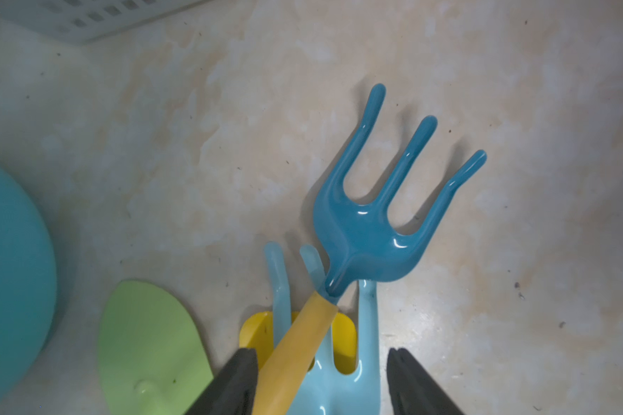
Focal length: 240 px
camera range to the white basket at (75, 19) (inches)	4.7
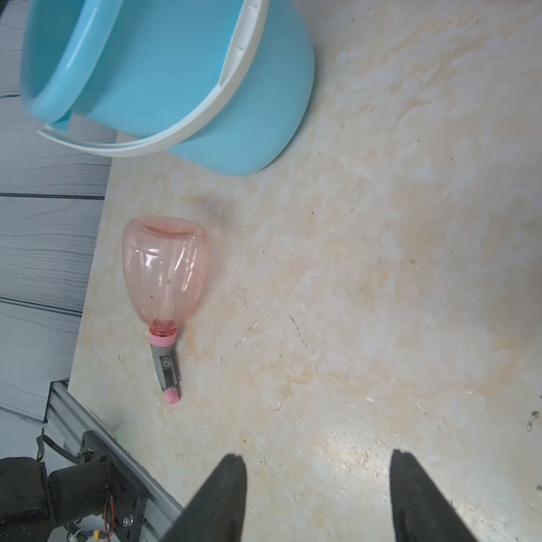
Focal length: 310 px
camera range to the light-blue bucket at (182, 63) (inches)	8.0
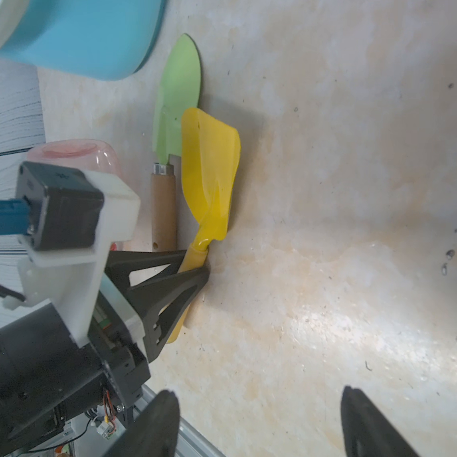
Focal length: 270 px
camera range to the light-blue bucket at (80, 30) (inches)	8.0
